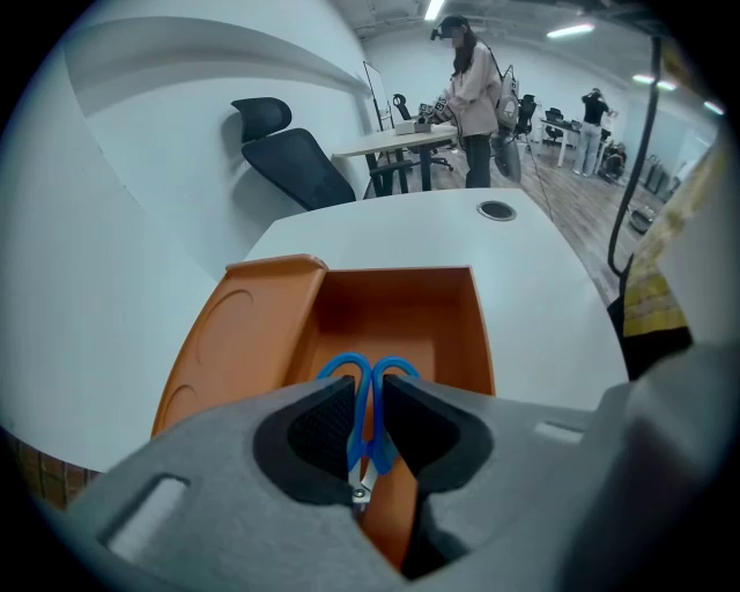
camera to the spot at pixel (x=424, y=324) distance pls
That's 15.1 cm.
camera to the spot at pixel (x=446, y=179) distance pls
That's 170.7 cm.
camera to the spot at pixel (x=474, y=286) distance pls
That's 10.8 cm.
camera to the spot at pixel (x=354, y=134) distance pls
That's 147.6 cm.
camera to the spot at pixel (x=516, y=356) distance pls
That's 11.8 cm.
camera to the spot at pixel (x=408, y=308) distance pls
That's 16.3 cm.
